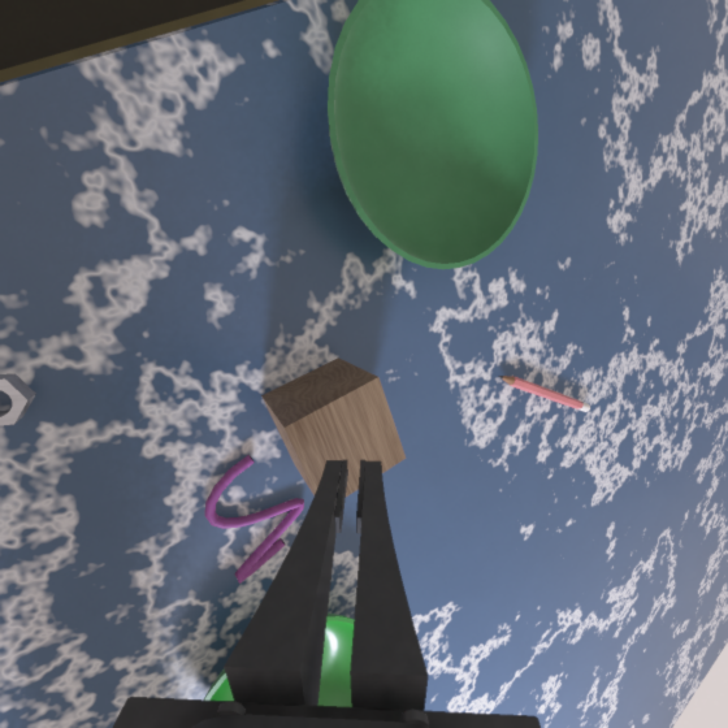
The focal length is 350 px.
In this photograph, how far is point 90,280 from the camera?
15.6cm

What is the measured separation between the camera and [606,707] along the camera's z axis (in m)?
0.54

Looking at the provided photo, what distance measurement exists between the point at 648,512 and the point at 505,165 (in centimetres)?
49.7

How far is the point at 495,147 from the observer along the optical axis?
222 millimetres

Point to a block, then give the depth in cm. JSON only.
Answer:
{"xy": [334, 421], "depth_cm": 16.7}

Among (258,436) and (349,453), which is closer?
(349,453)

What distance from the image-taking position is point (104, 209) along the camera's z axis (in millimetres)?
153

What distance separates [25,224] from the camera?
143mm

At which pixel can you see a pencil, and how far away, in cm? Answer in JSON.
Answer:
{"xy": [545, 393], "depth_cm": 30.5}

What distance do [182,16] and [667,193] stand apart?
87.6 centimetres

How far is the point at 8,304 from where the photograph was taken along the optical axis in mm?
145

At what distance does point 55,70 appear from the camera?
13.8 centimetres

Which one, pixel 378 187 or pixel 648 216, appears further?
pixel 648 216

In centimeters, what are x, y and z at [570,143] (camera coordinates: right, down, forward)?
(15.7, -16.8, 26.9)

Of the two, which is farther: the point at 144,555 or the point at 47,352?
the point at 144,555

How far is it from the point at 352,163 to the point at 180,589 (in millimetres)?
256

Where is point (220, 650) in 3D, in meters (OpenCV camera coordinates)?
(-0.090, 0.180, 0.222)

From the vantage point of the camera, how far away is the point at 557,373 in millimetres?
320

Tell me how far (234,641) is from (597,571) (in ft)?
1.42

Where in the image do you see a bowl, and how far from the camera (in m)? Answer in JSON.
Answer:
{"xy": [433, 126], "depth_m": 0.211}
